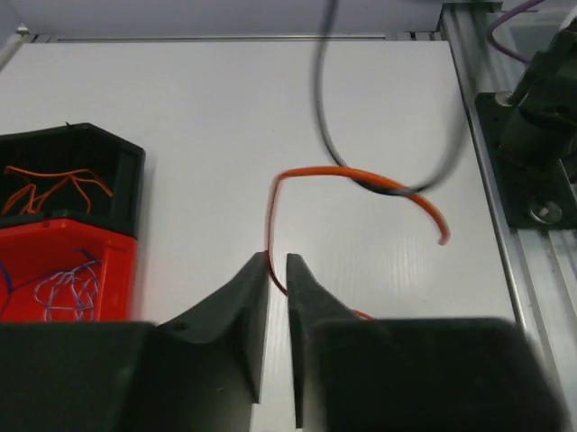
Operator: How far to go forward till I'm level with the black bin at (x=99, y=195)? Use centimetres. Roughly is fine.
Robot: 20 cm along the approach axis.
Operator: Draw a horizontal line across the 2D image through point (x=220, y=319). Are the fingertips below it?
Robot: No.
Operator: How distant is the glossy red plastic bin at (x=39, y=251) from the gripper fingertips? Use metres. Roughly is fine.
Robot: 0.28 m away.
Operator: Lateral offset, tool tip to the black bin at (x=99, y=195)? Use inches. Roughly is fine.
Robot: My estimate is 8 in left.
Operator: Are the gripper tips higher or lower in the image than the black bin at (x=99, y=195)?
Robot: In the image, the gripper tips appear lower than the black bin at (x=99, y=195).
